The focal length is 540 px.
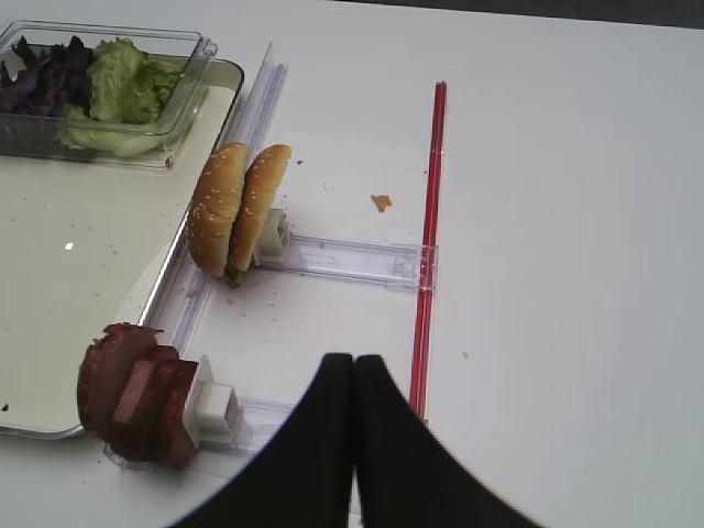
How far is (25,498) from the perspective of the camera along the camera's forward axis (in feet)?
1.009

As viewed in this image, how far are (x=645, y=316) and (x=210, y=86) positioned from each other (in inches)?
16.75

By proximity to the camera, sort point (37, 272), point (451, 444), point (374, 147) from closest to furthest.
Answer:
point (451, 444) < point (37, 272) < point (374, 147)

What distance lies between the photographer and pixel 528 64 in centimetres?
55.3

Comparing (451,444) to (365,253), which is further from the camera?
(365,253)

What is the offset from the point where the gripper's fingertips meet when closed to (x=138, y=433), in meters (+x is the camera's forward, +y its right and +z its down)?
(0.149, -0.108, 0.068)

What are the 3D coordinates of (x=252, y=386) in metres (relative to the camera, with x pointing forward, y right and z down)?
(0.347, -0.066, 0.090)

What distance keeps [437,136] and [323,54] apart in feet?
0.544

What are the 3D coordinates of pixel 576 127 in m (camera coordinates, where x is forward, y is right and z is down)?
(0.497, 0.204, -0.111)

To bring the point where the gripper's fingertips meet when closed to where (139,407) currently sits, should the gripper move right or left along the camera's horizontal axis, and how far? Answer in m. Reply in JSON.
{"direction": "left", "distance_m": 0.108}

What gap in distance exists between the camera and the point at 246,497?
0.216 feet

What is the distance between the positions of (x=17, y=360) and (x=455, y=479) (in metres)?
0.375

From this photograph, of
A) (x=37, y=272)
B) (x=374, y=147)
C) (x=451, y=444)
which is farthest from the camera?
(x=374, y=147)

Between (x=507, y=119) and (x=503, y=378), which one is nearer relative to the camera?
(x=503, y=378)

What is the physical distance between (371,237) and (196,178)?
15.9 centimetres

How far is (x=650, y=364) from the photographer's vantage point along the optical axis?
14.03 inches

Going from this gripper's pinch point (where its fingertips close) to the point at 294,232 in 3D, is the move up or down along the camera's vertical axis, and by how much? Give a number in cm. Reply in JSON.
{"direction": "up", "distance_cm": 3.7}

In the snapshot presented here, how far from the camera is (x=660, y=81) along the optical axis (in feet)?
1.762

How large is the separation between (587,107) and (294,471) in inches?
20.61

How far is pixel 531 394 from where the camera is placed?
1.124 feet

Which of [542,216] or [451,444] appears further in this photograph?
[542,216]

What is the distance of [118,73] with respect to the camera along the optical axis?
461 mm

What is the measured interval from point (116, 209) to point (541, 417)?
1.151 feet

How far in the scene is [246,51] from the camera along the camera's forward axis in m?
0.568

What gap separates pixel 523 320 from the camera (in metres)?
0.374

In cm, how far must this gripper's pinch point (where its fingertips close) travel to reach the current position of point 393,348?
24.6

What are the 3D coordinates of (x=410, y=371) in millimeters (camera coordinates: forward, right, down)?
(352, 36, 81)
